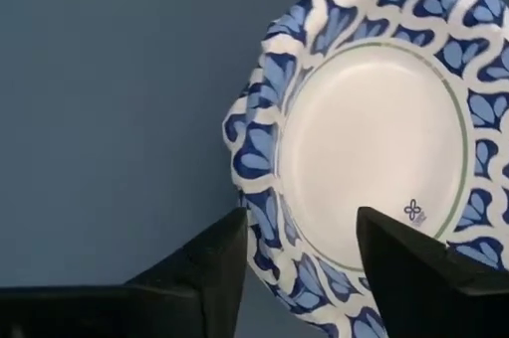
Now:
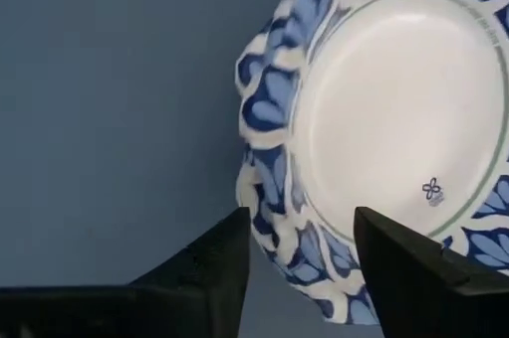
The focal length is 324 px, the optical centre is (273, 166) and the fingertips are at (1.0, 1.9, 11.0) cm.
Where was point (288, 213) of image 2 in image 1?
[284, 246]
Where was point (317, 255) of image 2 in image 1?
[315, 283]
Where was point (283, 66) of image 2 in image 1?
[262, 122]
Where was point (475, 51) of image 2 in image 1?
[426, 86]
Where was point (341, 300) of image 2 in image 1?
[344, 323]
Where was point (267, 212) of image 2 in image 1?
[265, 248]
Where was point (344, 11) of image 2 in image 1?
[307, 70]
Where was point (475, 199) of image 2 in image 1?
[454, 214]
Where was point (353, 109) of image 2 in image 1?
[329, 149]
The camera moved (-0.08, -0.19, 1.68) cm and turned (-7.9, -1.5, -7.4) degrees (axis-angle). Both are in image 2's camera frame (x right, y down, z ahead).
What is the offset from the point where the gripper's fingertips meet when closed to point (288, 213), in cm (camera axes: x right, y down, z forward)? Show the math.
In image 1: (284, 246)
Lens distortion: small, but the point shifts too little to triangulate reliably
Depth ≈ 10.9 cm
Right of the camera = (x - centre x) × depth / focal length = (288 - 273) × 10.9 / 324 = 0.5 cm
Down from the camera = (y - centre y) × depth / focal length = (213 - 166) × 10.9 / 324 = 1.6 cm
Offset = (right, down, depth) - fingertips = (0.5, 1.6, 10.9) - (1.0, 1.9, 11.0) = (-0.5, -0.3, -0.1) cm
Is that point where the fingertips would close? yes
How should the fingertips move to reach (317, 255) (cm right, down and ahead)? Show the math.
In image 1: (315, 283)
Lens distortion: small
Corrected for the turn = (315, 283) rotated by (7.9, 1.5, 7.4) degrees = (310, 240)
Disparity in y = 240 - 255 = -15 px
Pixels from centre = 240 - 166 = 74 px
Depth = (focal length × move down - pixels from centre × move ahead) / disparity = (324 × (-0.19) - 74 × 1.68) / (-15) = (-61.56 - 124.32) / (-15) = -185.88 / (-15) = 12.4 cm
Right of the camera = (x - centre x) × depth / focal length = (317 - 273) × 12.4 / 324 = 1.7 cm
Down from the camera = (y - centre y) × depth / focal length = (255 - 166) × 12.4 / 324 = 3.4 cm
Offset = (right, down, depth) - fingertips = (1.7, 3.4, 12.4) - (1.0, 1.9, 11.0) = (0.7, 1.5, 1.4) cm
Is that point where the fingertips would close? no
